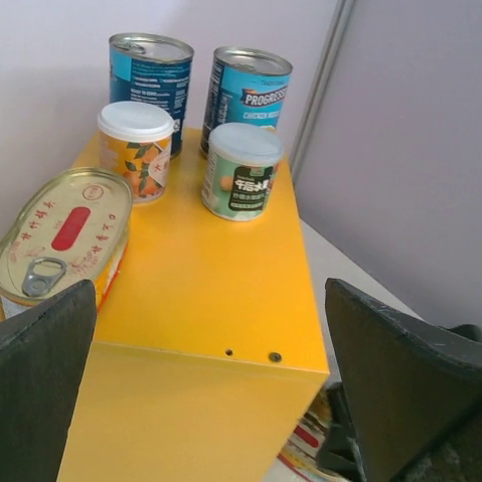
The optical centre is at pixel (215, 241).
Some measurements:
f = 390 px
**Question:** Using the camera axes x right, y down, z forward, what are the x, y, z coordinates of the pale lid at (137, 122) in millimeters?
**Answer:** (-67, -102, 336)

